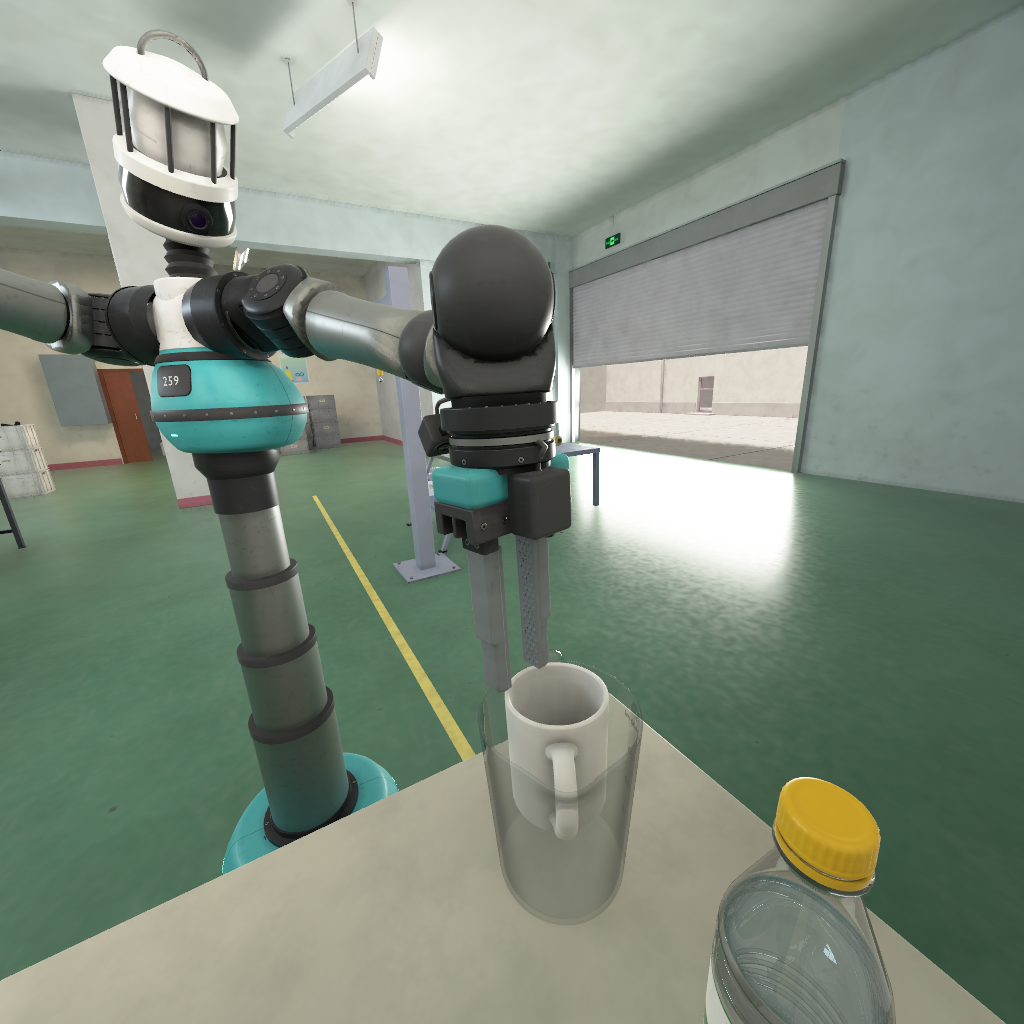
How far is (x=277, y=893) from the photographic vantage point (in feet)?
1.123

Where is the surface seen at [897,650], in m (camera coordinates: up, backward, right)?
(-0.658, -2.065, 1.830)

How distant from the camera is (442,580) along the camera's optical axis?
3044 mm

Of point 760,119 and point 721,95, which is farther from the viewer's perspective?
point 760,119

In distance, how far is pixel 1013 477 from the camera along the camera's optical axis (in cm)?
422.5

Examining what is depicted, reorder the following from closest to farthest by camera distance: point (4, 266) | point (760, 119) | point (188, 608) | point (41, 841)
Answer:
point (41, 841)
point (188, 608)
point (760, 119)
point (4, 266)

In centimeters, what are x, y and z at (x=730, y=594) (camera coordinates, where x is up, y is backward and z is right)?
(-50.6, -267.0, 134.1)

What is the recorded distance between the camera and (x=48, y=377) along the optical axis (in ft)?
28.554

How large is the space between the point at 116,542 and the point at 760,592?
18.272 ft

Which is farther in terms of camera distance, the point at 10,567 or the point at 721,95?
the point at 721,95

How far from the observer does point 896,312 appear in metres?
4.770

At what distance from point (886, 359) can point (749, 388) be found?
10936 mm

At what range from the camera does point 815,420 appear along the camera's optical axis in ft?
18.534

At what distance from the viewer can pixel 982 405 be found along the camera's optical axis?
14.185ft

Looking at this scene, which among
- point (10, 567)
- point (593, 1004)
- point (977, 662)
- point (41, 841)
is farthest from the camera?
point (10, 567)

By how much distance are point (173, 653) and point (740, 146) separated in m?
8.201

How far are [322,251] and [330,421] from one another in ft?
14.842

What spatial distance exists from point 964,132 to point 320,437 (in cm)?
1141.5

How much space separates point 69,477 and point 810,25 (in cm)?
1238.6

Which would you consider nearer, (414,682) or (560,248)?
(414,682)

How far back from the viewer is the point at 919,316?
461.3cm

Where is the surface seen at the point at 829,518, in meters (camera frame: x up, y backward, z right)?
(-0.060, -3.995, 2.916)

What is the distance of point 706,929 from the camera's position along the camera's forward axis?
12.14 inches
